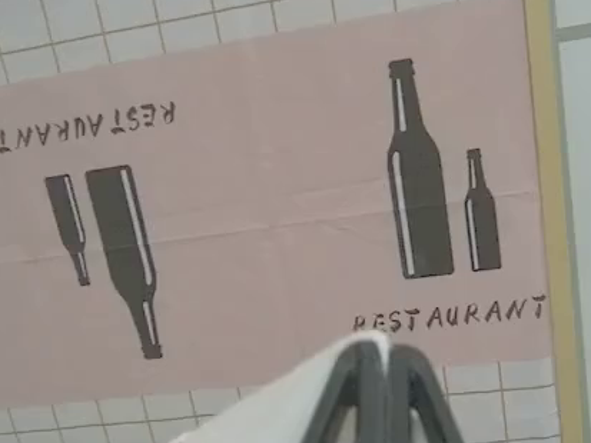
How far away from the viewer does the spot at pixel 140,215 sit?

Roughly 67.1 cm.

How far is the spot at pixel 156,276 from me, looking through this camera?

Roughly 67.8 cm.

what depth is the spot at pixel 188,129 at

Roughly 64.8 cm.

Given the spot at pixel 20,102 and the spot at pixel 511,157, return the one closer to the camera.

The spot at pixel 511,157.

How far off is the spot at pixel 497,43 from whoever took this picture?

Roughly 57.9 cm.

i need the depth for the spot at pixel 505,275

Roughly 60.2 cm.

